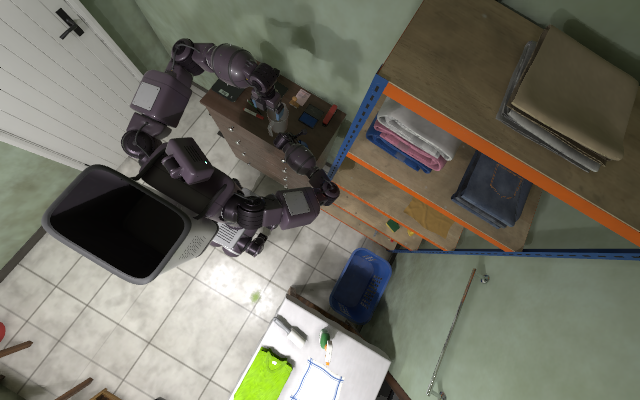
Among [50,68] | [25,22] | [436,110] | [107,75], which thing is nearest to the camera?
[436,110]

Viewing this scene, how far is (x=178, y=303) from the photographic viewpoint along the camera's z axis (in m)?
1.995

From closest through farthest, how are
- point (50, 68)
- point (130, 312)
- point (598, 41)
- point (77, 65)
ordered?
point (598, 41), point (50, 68), point (77, 65), point (130, 312)

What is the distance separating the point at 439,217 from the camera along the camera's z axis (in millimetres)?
1428

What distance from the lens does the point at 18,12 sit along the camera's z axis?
115.6cm

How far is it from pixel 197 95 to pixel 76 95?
1.005 meters

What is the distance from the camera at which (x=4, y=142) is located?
144.7 centimetres

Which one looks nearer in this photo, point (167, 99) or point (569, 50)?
point (569, 50)

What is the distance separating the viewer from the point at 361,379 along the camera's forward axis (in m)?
1.323

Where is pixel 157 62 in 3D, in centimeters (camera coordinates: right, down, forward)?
(-145.8, -123.4, 206.3)

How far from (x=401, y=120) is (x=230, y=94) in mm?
1093

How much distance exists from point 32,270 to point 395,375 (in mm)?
2931

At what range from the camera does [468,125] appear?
57.2 centimetres

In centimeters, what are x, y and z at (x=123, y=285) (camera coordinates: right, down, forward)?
(-168.7, 73.4, 197.3)

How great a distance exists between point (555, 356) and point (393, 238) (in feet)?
3.604

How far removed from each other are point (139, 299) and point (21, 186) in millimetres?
1166

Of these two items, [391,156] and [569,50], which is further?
[391,156]

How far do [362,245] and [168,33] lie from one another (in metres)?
2.440

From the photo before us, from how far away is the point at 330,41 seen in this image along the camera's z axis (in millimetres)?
1105

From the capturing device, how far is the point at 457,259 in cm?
141.0

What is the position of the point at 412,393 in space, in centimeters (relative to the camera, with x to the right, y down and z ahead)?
(47.0, 98.3, 116.8)

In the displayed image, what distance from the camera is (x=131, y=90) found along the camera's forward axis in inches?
74.01

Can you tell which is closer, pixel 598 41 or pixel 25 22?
pixel 598 41
